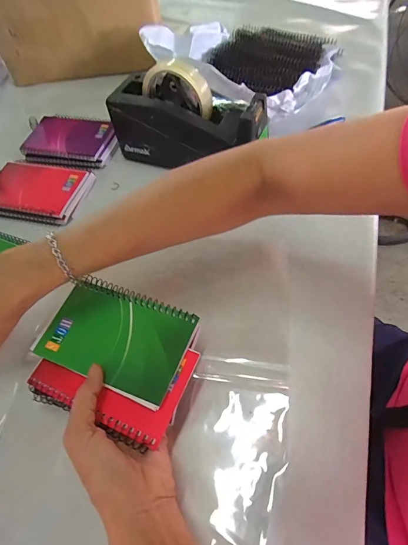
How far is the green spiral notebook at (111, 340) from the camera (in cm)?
32.0
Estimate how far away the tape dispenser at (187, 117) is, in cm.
46.0
